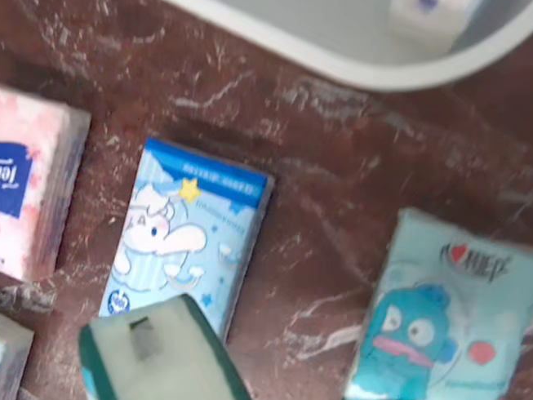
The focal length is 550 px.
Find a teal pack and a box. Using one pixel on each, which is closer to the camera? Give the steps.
Teal pack: at (458, 293), depth ≈ 19.1 cm
Box: at (197, 205), depth ≈ 21.8 cm
Depths: 19.1 < 21.8
Answer: teal pack
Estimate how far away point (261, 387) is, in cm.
24.3
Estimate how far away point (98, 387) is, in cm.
9.2
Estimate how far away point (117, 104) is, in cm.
25.5
